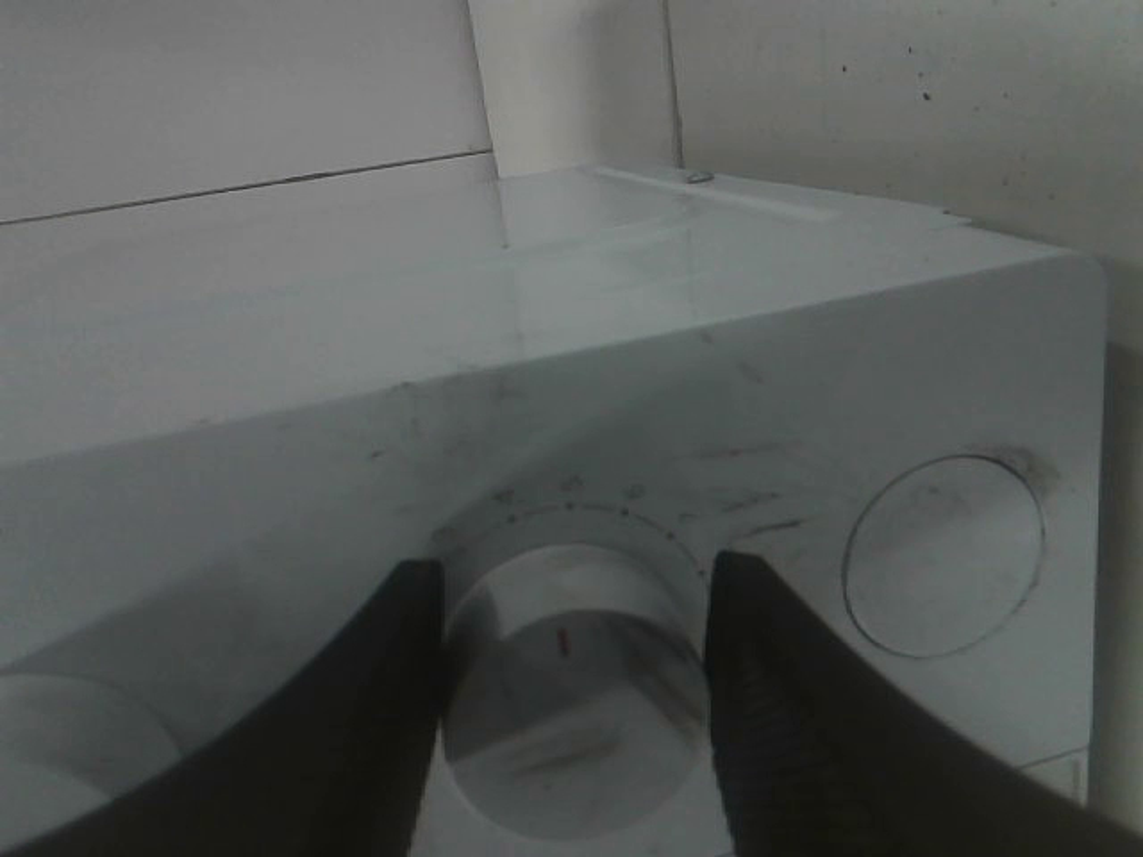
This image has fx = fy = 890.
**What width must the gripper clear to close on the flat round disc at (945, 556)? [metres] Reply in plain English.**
The true width of the flat round disc at (945, 556) is 0.035 metres.

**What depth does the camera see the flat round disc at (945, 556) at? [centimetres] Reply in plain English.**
In camera coordinates, the flat round disc at (945, 556) has a depth of 14.3 centimetres.

